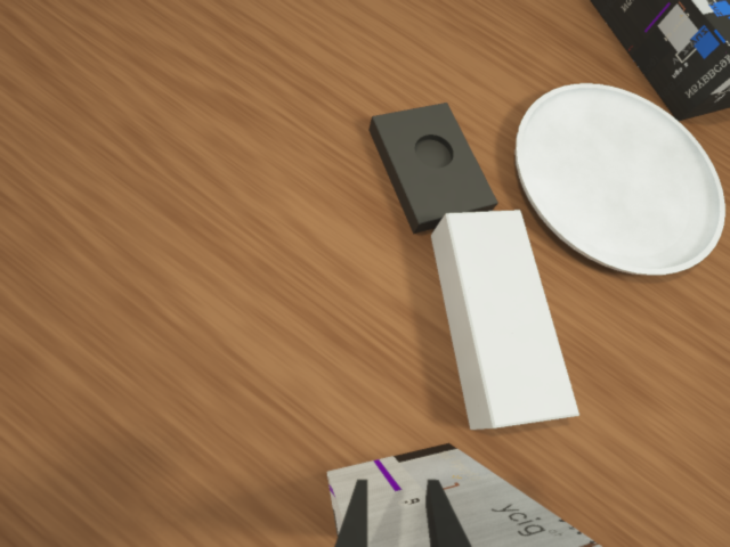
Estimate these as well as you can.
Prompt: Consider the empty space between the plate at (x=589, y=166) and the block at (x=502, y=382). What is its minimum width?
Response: about 2.8 cm

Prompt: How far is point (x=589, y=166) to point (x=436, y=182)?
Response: about 13.7 cm

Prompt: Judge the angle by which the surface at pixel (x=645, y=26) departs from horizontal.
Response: about 90 degrees

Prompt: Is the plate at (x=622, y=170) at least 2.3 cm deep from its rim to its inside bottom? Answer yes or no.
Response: no

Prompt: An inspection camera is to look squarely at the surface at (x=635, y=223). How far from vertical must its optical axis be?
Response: about 0 degrees

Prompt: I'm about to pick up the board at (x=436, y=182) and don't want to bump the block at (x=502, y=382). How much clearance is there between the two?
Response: about 0.5 cm

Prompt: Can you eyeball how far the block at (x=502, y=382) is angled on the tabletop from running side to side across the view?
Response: about 82 degrees

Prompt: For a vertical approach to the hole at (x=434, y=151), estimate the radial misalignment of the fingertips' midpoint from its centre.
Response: about 21.5 cm

